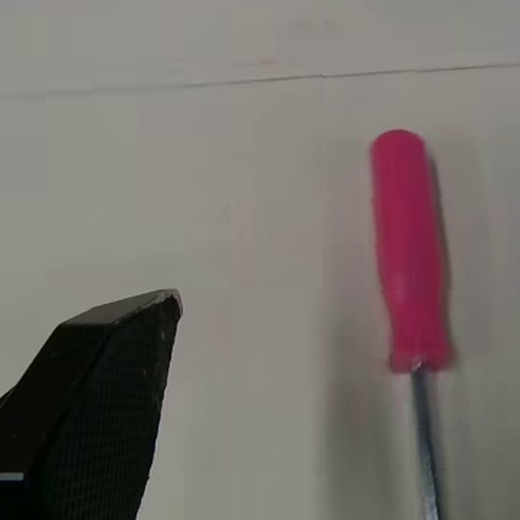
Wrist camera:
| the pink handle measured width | 0.8 inches. |
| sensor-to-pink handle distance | 7.4 inches. |
